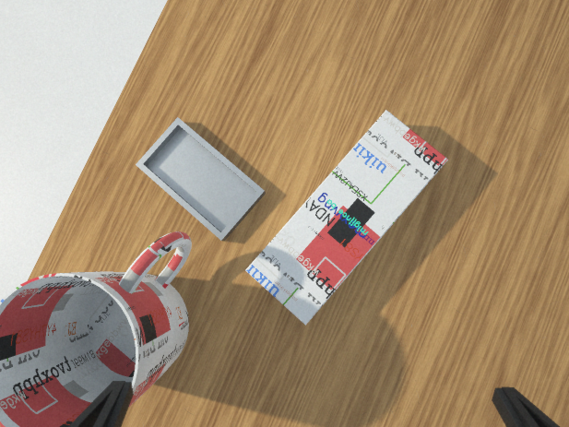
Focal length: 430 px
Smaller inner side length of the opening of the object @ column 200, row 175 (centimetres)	4 centimeters
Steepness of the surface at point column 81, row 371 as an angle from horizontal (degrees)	87°
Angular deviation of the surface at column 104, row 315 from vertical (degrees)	90°
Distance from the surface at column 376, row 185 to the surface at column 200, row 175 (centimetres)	14 centimeters
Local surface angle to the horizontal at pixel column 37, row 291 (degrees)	89°
